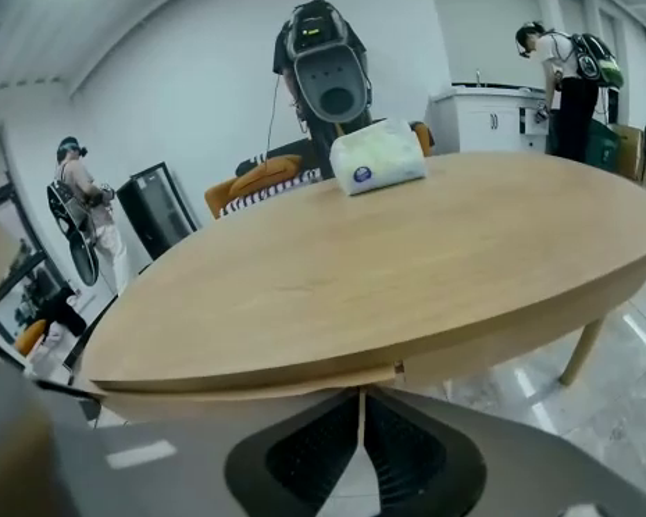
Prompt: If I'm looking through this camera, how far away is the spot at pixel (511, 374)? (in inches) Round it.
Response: 13 in.

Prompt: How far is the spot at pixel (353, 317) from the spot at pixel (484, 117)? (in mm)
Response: 1937 mm.

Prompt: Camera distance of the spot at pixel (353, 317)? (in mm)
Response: 107 mm.

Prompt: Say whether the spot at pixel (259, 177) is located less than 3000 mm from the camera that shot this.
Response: Yes.

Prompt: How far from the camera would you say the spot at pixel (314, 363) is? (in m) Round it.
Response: 0.09 m.

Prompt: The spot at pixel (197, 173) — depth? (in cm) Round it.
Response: 204 cm.

